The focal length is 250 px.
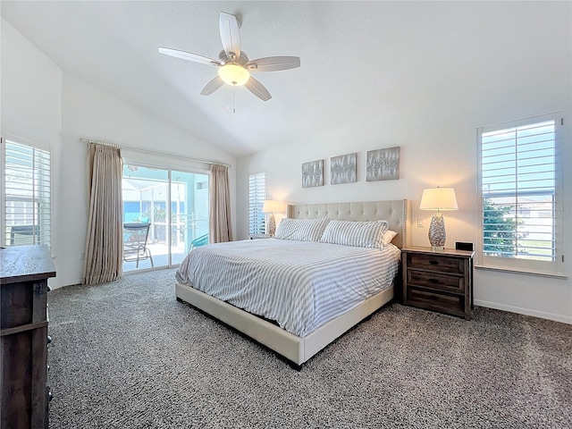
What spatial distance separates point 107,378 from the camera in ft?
5.73

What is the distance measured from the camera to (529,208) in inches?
106

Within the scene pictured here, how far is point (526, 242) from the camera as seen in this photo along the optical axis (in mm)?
2729

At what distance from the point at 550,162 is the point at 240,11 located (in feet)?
11.5

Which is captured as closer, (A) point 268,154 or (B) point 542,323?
(B) point 542,323

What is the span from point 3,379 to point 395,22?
11.3 feet

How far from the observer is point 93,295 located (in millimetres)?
3445

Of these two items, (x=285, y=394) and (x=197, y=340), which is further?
(x=197, y=340)

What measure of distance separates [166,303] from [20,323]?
2.37 metres

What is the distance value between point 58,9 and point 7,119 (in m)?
1.35

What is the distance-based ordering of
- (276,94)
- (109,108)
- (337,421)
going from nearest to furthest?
(337,421) → (276,94) → (109,108)

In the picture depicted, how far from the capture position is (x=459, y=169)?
3.14 metres

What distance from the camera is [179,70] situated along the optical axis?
134 inches

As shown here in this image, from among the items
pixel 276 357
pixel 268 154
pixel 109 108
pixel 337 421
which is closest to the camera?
pixel 337 421

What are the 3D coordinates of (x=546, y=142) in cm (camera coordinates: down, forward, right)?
(-76, 262, 273)

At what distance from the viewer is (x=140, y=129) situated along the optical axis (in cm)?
461

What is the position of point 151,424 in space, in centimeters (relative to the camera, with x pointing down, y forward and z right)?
(115, 136, -73)

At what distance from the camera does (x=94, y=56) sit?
342cm

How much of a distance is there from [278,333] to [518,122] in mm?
3386

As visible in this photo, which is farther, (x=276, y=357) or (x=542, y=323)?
(x=542, y=323)

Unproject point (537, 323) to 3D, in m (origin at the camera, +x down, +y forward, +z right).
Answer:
(1.11, 2.55, 2.57)

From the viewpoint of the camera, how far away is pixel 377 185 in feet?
12.6

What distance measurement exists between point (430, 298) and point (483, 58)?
8.54 ft
